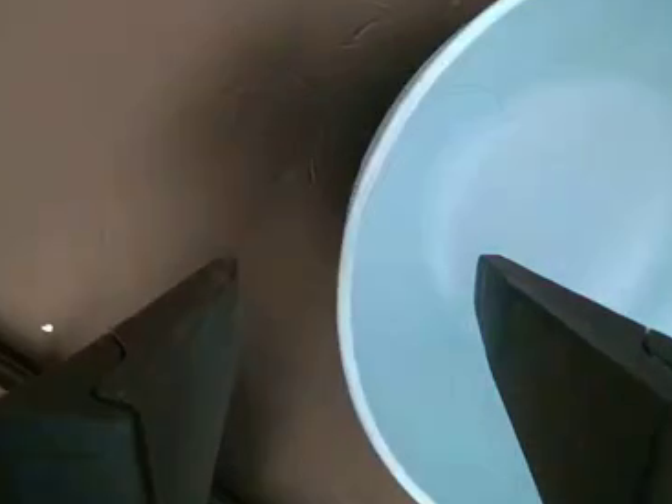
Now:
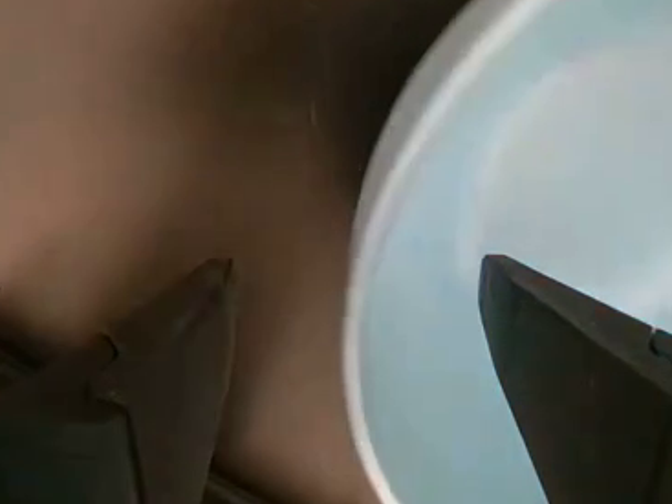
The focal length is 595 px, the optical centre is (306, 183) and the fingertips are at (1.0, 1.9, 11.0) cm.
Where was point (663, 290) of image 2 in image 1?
[613, 289]
